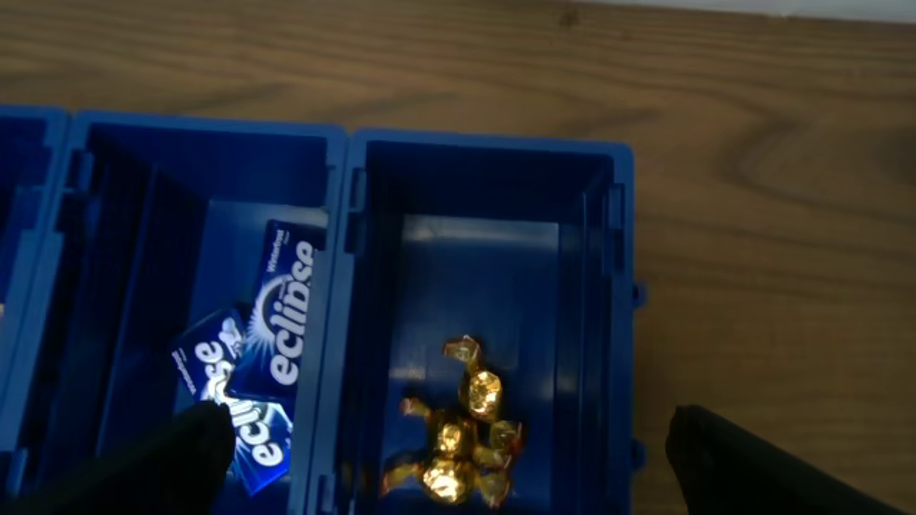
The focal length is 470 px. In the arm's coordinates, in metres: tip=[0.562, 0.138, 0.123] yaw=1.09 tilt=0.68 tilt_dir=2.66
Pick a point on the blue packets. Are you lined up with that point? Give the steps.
Blue packets: pixel (258, 356)
Spot straight below the gripper: (456, 376)
Offset right in the picture: about -0.079 m
Offset up in the picture: about 0.007 m
Picture right, in the arm's axes = (cos(yaw), sin(yaw)) = (cos(1.09), sin(1.09)) = (0.462, 0.887)
Picture up, in the arm's axes = (-sin(yaw), cos(yaw)) = (-0.887, 0.462)
Move = offset right * picture right + offset up * picture up = -0.079 * (0.462, 0.887) + 0.007 * (-0.887, 0.462) = (-0.043, -0.067) m
Target = tip + move = (0.562, 0.138) + (-0.043, -0.067) = (0.519, 0.071) m
Distance to move = sqrt((-0.043)^2 + (-0.067)^2) = 0.080 m
Lined up (within 0.02 m)? 0.080 >= 0.02, so no
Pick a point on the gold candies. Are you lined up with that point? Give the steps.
Gold candies: pixel (458, 428)
Spot straight below the gripper: (456, 376)
Offset right in the picture: about 0.001 m
Offset up in the picture: about -0.022 m
Picture right, in the arm's axes = (cos(yaw), sin(yaw)) = (cos(1.09), sin(1.09)) = (0.462, 0.887)
Picture up, in the arm's axes = (-sin(yaw), cos(yaw)) = (-0.887, 0.462)
Move = offset right * picture right + offset up * picture up = 0.001 * (0.462, 0.887) + (-0.022) * (-0.887, 0.462) = (0.020, -0.009) m
Target = tip + move = (0.562, 0.138) + (0.020, -0.009) = (0.582, 0.129) m
Distance to move = sqrt(0.020^2 + (-0.009)^2) = 0.022 m
Lined up (within 0.02 m)? 0.022 >= 0.02, so no
